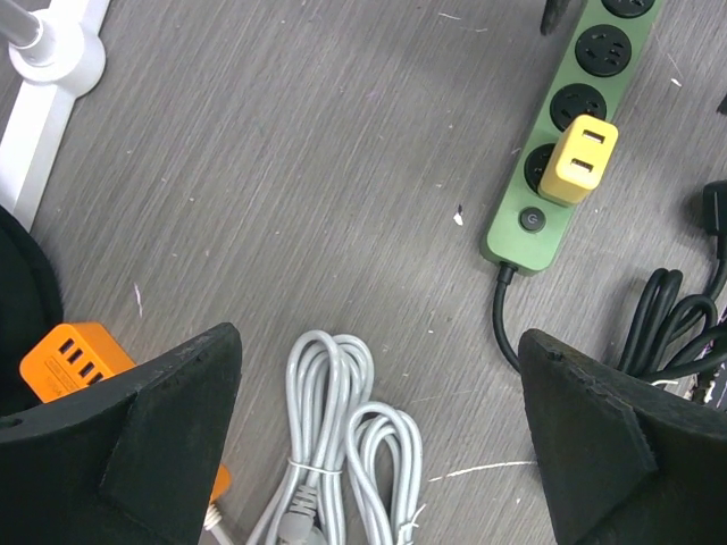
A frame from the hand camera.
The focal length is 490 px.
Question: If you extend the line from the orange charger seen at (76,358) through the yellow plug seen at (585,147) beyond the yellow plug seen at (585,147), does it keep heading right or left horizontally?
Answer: right

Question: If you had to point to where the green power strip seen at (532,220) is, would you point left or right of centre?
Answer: right

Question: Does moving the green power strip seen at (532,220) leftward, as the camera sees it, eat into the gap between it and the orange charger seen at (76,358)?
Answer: yes

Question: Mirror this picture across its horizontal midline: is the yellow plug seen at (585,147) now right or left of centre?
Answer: right

